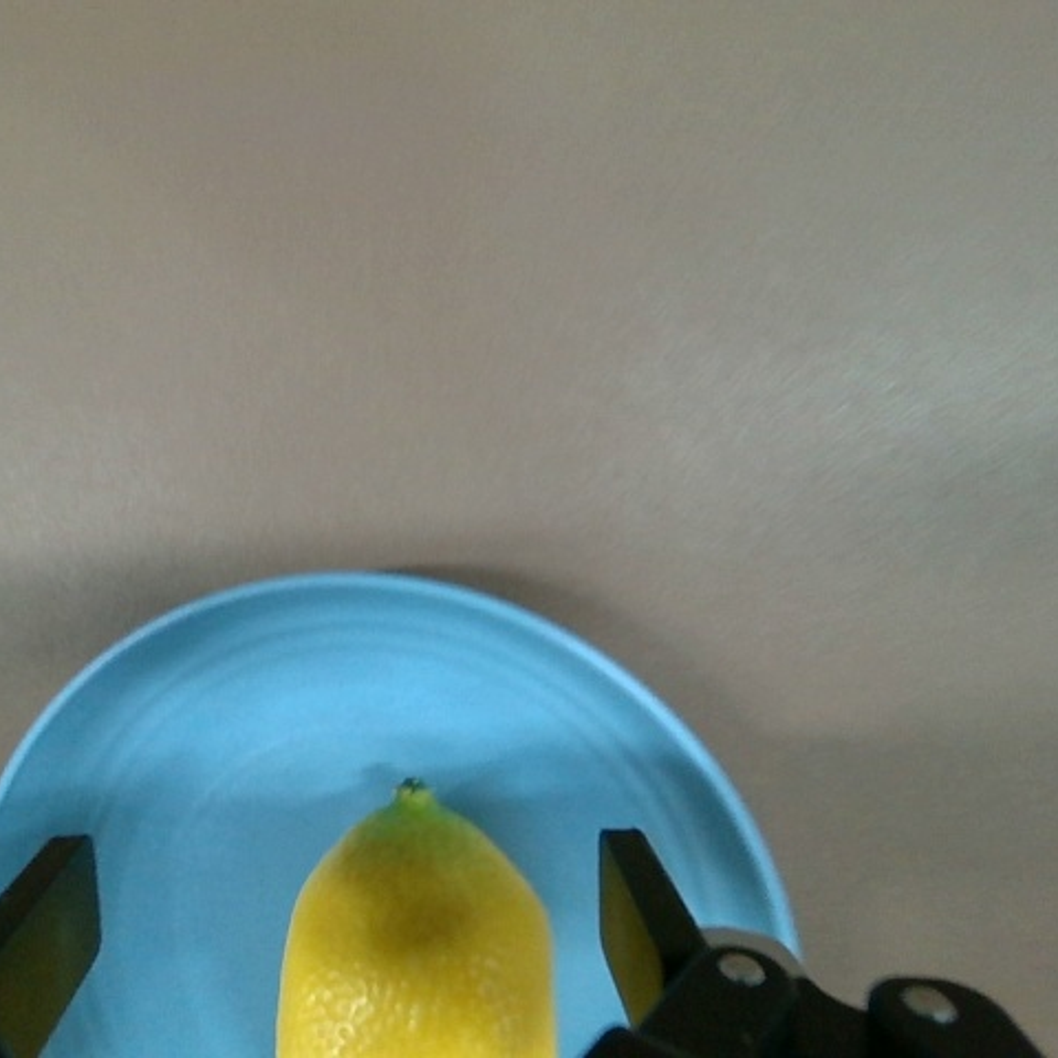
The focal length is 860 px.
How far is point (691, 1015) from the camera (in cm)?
9.5
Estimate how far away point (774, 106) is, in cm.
20.1
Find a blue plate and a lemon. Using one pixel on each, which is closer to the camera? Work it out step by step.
Blue plate: at (241, 728), depth ≈ 21.4 cm
Lemon: at (417, 953), depth ≈ 16.1 cm
Depths: 16.1 < 21.4
Answer: lemon
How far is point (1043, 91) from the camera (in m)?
0.192
